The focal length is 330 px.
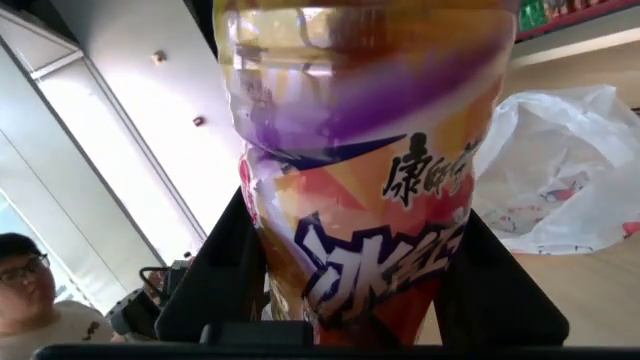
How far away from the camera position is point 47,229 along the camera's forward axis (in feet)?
7.02

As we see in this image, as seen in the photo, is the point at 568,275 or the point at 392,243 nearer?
the point at 392,243

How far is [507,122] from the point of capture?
21.92 inches

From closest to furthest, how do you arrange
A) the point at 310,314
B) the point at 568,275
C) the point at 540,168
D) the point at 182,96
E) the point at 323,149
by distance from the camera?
the point at 323,149, the point at 310,314, the point at 568,275, the point at 540,168, the point at 182,96

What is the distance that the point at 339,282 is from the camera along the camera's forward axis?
0.08m

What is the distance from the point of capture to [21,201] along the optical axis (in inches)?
81.56

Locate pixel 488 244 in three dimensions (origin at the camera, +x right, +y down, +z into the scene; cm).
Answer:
(4.4, 1.7, 8.5)

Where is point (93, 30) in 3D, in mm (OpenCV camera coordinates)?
(-2189, -1443, 3122)

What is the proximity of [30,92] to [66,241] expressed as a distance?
0.98m

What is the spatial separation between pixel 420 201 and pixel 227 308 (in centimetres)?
4.6

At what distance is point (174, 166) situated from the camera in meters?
3.37

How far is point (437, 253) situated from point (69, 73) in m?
3.95

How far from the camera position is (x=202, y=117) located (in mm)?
3324

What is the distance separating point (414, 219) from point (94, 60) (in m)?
4.03

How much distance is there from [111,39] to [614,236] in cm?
392.6

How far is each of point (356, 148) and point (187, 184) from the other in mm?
3629

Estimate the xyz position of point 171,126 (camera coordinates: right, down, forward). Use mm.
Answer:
(-1532, -550, 3357)

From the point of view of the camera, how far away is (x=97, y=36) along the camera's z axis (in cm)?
313.8

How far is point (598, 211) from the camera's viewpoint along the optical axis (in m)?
0.35

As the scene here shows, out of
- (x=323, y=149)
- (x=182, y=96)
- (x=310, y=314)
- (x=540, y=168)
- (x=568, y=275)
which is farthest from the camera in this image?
(x=182, y=96)

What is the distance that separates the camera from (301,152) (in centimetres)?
6.5

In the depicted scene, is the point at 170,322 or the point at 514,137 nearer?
the point at 170,322

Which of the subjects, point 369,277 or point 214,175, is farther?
point 214,175
